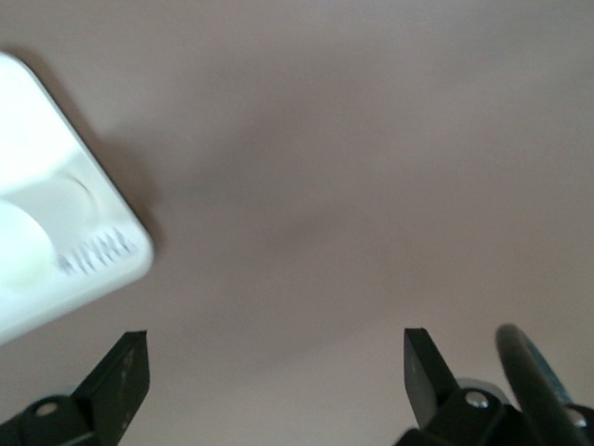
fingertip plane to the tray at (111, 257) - 23.1 cm
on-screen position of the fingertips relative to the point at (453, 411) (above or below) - Above
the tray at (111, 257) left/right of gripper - Left
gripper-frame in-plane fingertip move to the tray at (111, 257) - Left: 16.4 cm, down: 4.0 cm
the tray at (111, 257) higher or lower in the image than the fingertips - Higher
